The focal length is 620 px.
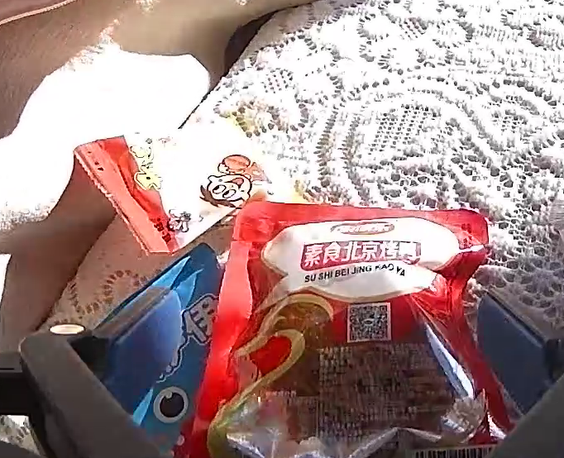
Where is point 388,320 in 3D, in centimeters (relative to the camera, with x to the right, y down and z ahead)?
(3.3, 2.9, 18.8)

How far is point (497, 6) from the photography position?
0.291 metres

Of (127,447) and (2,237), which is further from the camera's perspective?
(2,237)

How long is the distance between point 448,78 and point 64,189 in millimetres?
180

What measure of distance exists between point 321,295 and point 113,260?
10.9 centimetres

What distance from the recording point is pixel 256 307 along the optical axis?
0.211 m

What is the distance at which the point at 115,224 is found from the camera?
0.281 meters

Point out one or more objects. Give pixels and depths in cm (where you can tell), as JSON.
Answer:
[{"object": "blue packet", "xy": [162, 340]}, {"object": "red plastic snack pouch", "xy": [360, 323], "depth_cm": 18.9}]

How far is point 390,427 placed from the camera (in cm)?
17.0

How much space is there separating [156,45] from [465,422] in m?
0.224

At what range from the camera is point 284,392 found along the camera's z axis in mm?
185

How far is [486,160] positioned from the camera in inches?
9.51

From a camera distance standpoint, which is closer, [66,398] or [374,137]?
[66,398]

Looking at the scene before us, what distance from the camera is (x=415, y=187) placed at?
24.6 centimetres

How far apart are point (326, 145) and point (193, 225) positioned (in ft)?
0.246

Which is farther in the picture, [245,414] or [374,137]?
[374,137]

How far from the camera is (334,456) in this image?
172 millimetres

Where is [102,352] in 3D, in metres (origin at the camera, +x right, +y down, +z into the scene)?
(-0.031, 0.022, 0.104)
